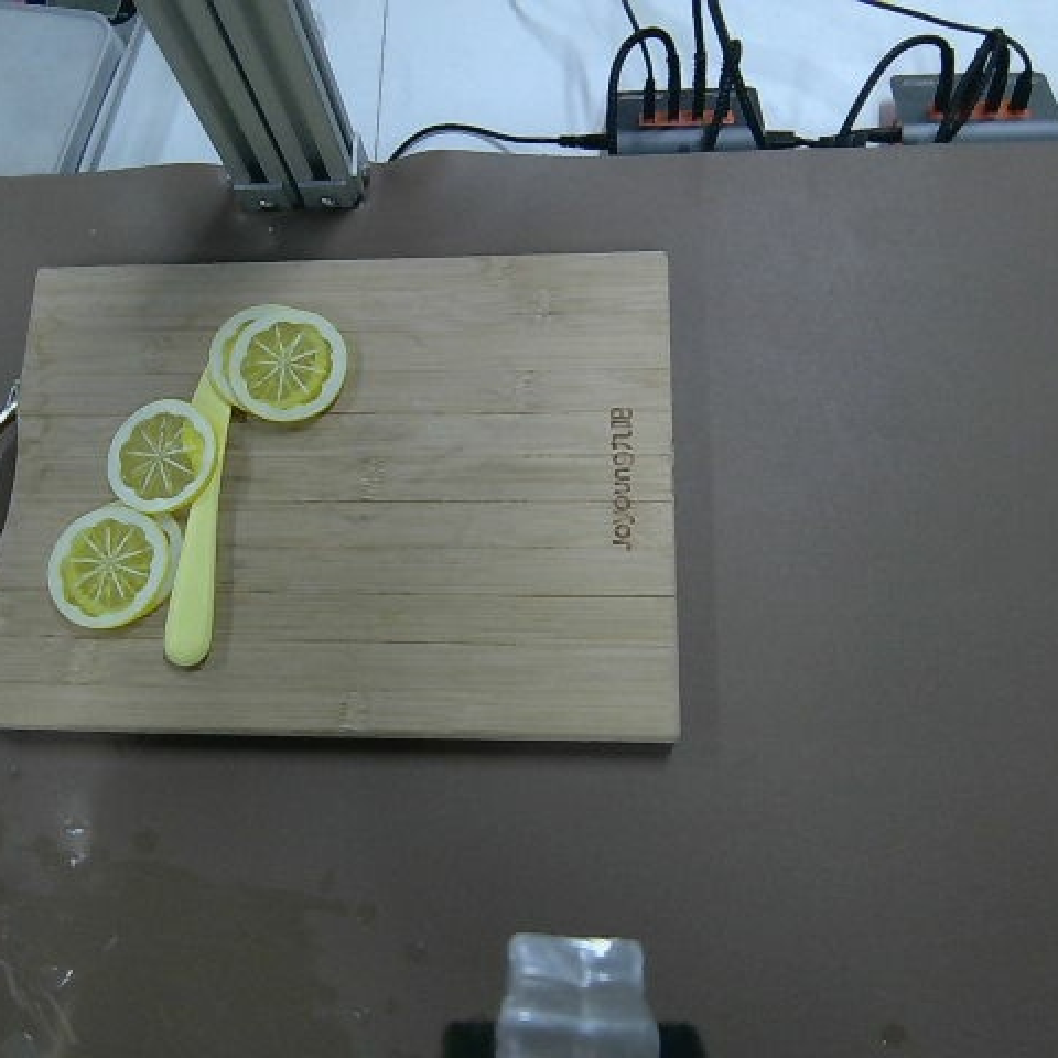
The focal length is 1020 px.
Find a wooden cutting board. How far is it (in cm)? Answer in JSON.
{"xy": [448, 567], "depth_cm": 47.3}
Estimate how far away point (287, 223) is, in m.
0.544
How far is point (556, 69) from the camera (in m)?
0.683
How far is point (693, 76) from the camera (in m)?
0.668
